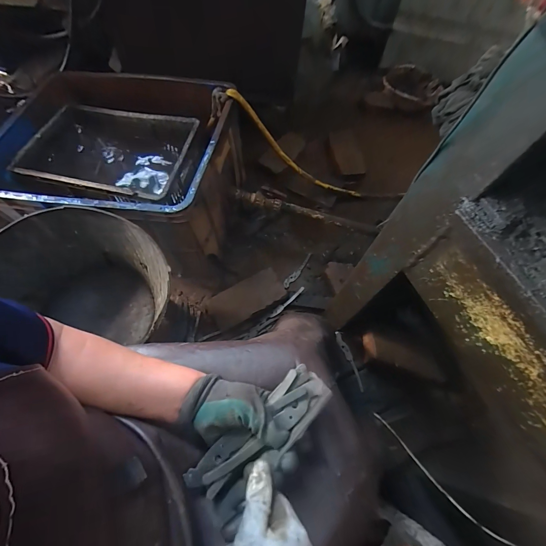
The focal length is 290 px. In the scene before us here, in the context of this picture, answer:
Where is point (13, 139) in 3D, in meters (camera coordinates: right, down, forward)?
(-0.783, -0.404, 0.876)

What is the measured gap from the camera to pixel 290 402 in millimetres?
354

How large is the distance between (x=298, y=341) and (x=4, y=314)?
348 mm

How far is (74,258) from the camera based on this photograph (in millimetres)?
754

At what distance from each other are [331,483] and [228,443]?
0.128 meters

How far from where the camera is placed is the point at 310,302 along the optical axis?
0.938m

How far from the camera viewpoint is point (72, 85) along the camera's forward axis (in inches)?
45.00

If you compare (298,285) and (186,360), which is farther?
(298,285)

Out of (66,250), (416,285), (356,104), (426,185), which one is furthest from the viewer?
(356,104)

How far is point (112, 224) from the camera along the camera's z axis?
69.4 centimetres

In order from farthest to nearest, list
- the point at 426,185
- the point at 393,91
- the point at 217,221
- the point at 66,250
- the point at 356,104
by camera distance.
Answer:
the point at 356,104 → the point at 393,91 → the point at 217,221 → the point at 66,250 → the point at 426,185

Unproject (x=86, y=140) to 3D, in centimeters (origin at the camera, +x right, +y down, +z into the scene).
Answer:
(-64.7, -46.0, 100.9)

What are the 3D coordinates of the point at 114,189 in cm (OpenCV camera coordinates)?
(-42.3, -22.2, 77.2)

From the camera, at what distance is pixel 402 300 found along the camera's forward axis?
0.994m

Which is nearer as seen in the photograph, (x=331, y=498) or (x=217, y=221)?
(x=331, y=498)

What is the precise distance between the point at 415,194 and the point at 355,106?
60.99 inches

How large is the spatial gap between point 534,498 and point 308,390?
458 millimetres

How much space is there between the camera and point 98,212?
0.663 metres

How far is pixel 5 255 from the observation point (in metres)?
0.694

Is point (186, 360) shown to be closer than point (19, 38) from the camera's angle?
Yes

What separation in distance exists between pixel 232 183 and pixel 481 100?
74.3 centimetres

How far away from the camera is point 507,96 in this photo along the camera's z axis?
27.5cm

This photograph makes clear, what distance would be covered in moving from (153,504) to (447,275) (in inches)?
17.94
